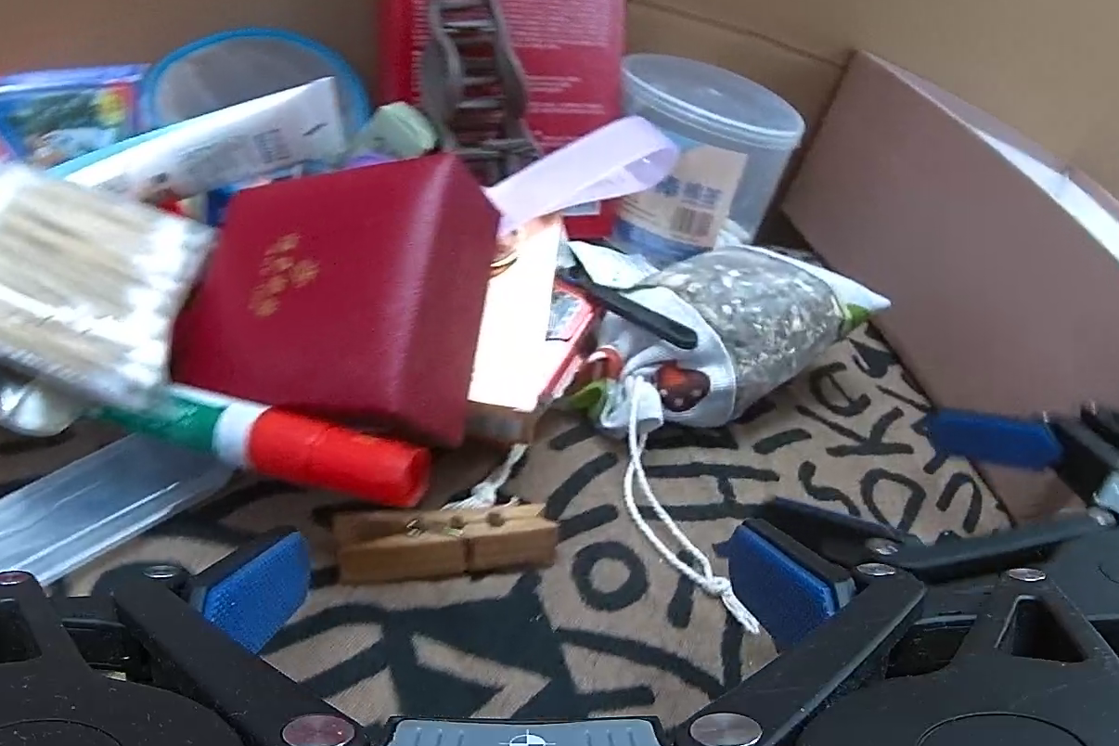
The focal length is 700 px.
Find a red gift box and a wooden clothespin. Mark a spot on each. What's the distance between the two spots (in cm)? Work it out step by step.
Red gift box: pixel (336, 302), depth ≈ 16.2 cm
Wooden clothespin: pixel (382, 545), depth ≈ 17.1 cm
Gap across the image ≈ 6.2 cm
Depth gap = 17.1 - 16.2 = 0.9 cm
Straight-line distance = sqrt(gap across the image^2 + depth gap^2) = sqrt(6.2^2 + 0.9^2) = 6.3 cm
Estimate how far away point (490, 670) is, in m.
0.16
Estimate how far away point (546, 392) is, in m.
0.21
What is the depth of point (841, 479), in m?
0.24
